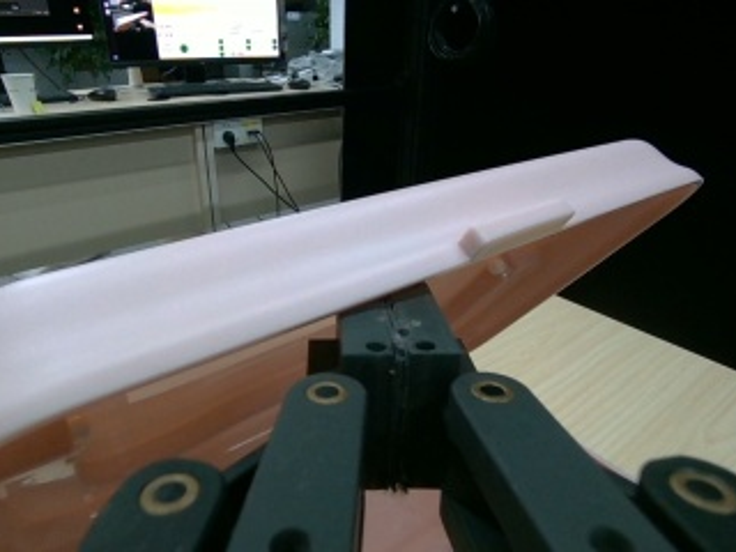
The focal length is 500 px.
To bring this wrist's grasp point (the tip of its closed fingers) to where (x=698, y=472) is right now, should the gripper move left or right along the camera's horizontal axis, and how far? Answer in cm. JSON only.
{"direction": "right", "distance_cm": 3.5}

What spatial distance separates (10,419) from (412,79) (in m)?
1.47

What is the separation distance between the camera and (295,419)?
0.07 metres

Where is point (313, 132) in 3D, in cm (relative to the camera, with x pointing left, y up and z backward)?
(19.7, 51.8, -179.3)

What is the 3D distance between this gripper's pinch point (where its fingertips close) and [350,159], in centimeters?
143.4

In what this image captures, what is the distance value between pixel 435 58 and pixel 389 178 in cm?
36.4

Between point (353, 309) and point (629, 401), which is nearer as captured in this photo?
point (353, 309)

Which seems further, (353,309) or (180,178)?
(180,178)

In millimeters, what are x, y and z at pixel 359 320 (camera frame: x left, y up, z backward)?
(2, -8, -90)

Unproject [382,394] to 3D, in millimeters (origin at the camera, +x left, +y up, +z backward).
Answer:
(-2, -19, -80)

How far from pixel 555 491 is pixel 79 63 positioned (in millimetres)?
2420

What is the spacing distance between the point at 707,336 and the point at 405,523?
101.2cm

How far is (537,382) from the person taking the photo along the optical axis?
489 millimetres

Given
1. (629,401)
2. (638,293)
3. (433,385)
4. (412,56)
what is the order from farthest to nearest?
(412,56), (638,293), (629,401), (433,385)

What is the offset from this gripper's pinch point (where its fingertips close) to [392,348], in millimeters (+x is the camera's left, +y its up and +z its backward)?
(-1, -4, 33)

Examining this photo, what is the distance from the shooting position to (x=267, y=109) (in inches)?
47.50

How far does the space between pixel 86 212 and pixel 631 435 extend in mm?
1469

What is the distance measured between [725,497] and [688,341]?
1.23 meters

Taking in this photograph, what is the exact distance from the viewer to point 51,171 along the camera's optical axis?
1.31 metres

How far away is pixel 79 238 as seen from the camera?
4.675 ft

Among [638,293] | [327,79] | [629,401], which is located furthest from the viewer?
[327,79]

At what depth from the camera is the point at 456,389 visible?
0.239 ft

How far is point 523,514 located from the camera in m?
0.05

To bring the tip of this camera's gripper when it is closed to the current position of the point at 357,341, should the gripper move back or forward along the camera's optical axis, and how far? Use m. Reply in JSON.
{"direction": "back", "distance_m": 0.031}

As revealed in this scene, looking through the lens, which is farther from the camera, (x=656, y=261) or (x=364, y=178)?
(x=364, y=178)

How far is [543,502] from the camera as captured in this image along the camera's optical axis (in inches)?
2.05

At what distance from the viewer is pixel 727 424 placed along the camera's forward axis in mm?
444
